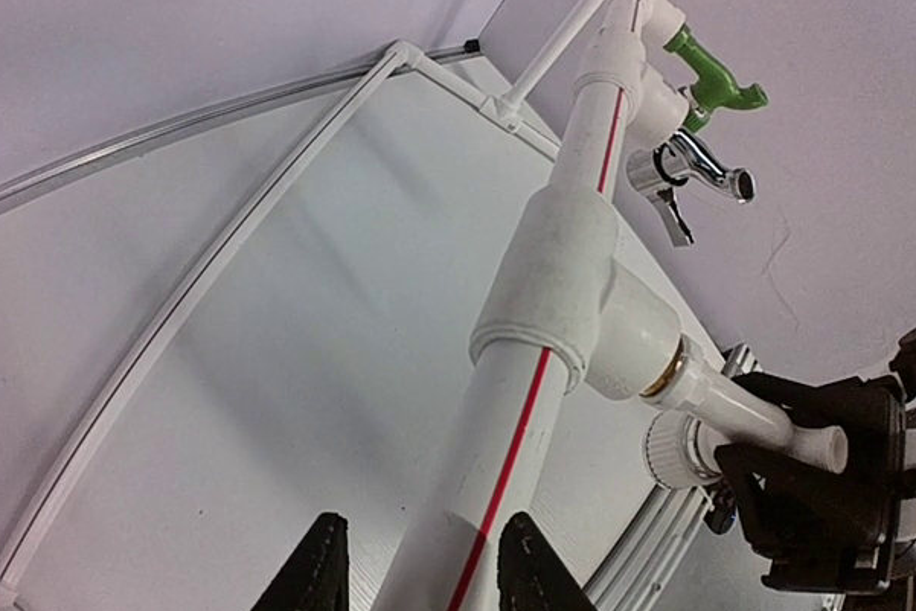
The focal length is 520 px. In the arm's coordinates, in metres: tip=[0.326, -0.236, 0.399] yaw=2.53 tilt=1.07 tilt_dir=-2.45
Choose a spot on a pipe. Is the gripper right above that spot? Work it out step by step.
Pipe: at (438, 593)
Where the gripper would land: (408, 533)
Offset right in the image: about 0.003 m
Offset up in the image: about -0.014 m
Image right, in the arm's axes = (cos(yaw), sin(yaw)) = (cos(2.53), sin(2.53)) = (-0.819, 0.574)
Image up, in the arm's axes = (-sin(yaw), cos(yaw)) = (-0.574, -0.819)
Move = offset right * image right + offset up * image up = 0.003 * (-0.819, 0.574) + (-0.014) * (-0.574, -0.819) = (0.006, 0.013) m
Goal = tip + move = (0.326, -0.236) + (0.006, 0.013) = (0.332, -0.223) m
Length of the move = sqrt(0.006^2 + 0.013^2) = 0.014 m
Lined up (within 0.02 m)? 0.014 < 0.02, so yes
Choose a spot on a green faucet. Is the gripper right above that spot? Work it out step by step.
Green faucet: at (715, 90)
Where the gripper would land: (408, 533)
Offset right in the image: about 0.257 m
Offset up in the image: about 0.305 m
Image right, in the arm's axes = (cos(yaw), sin(yaw)) = (cos(2.53), sin(2.53)) = (-0.819, 0.574)
Image up, in the arm's axes = (-sin(yaw), cos(yaw)) = (-0.574, -0.819)
Move = offset right * image right + offset up * image up = 0.257 * (-0.819, 0.574) + 0.305 * (-0.574, -0.819) = (-0.386, -0.102) m
Goal = tip + move = (0.326, -0.236) + (-0.386, -0.102) = (-0.060, -0.338) m
Length of the move = sqrt((-0.386)^2 + (-0.102)^2) = 0.399 m
Lined up (within 0.02 m)? 0.399 >= 0.02, so no
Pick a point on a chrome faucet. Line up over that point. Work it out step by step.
Chrome faucet: at (659, 171)
Where the gripper would land: (408, 533)
Offset right in the image: about 0.165 m
Offset up in the image: about 0.194 m
Image right, in the arm's axes = (cos(yaw), sin(yaw)) = (cos(2.53), sin(2.53)) = (-0.819, 0.574)
Image up, in the arm's axes = (-sin(yaw), cos(yaw)) = (-0.574, -0.819)
Move = offset right * image right + offset up * image up = 0.165 * (-0.819, 0.574) + 0.194 * (-0.574, -0.819) = (-0.246, -0.064) m
Goal = tip + move = (0.326, -0.236) + (-0.246, -0.064) = (0.080, -0.300) m
Length of the move = sqrt((-0.246)^2 + (-0.064)^2) = 0.254 m
Lined up before moving (within 0.02 m)? 0.254 >= 0.02, so no
